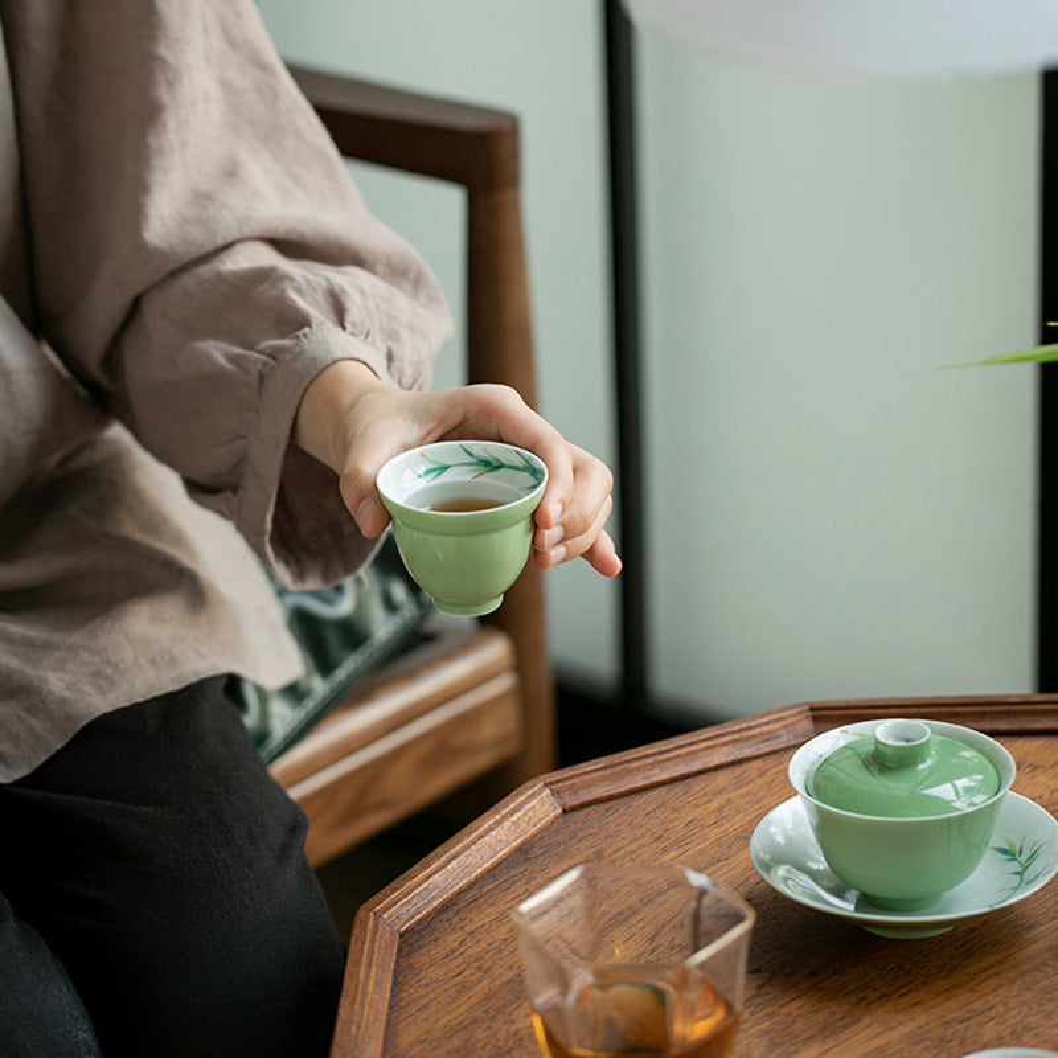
For this image, determine the depth of the green celadon tea cup at <463, 519>. Tell me briefly.
Answer: About 91.3 centimeters from the camera.
How wide should I open the fingers to get around the green celadon tea cup at <463, 519>? Tell me briefly.
Answer: Approximately 7.8 centimeters.
How long do you think the gaiwan lid is? Answer in a sentence.
Answer: My estimate is 7.6 centimeters.
Determine the distance from the green glazed bowl at <902, 839> to the green celadon tea cup at <463, 519>. Tell me briefly.
Answer: Around 22.8 centimeters, point to point.
what is distance of the green glazed bowl at <902, 839> to the camera
Tell me briefly.
Answer: 83.9 centimeters or so.
